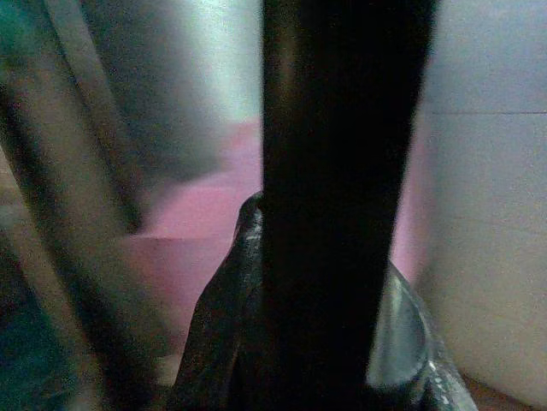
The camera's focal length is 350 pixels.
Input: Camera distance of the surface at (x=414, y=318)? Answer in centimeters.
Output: 6.4 cm.
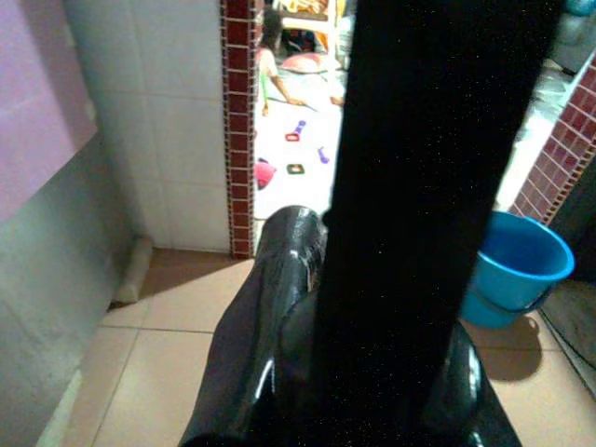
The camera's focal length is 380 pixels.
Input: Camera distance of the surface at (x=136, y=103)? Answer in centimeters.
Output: 83.5 cm.
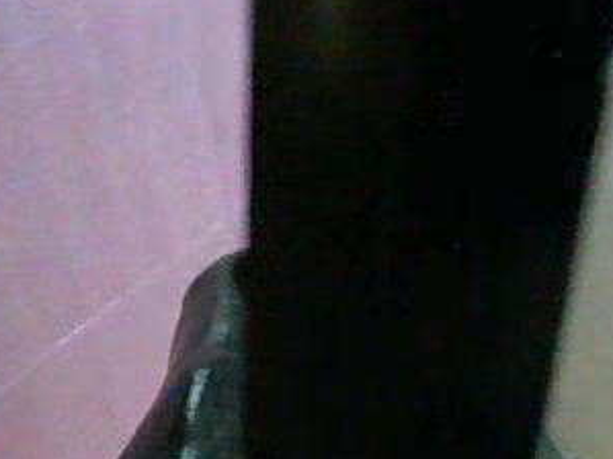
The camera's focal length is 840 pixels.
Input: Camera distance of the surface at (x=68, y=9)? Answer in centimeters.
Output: 38.7 cm.
